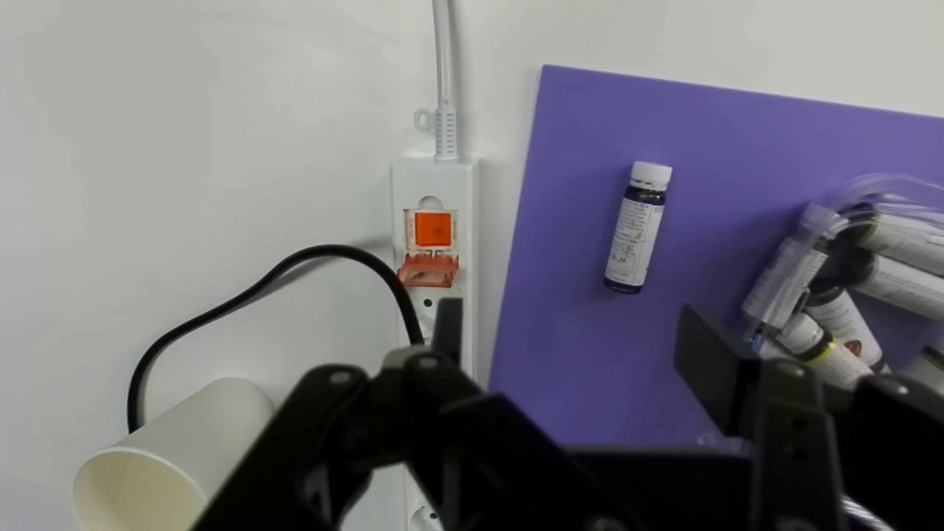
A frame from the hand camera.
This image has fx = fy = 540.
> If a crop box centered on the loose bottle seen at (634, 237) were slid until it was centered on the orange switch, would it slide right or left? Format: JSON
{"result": "left"}
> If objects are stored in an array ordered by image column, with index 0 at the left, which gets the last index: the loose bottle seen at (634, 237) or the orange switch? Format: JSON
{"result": "the loose bottle"}
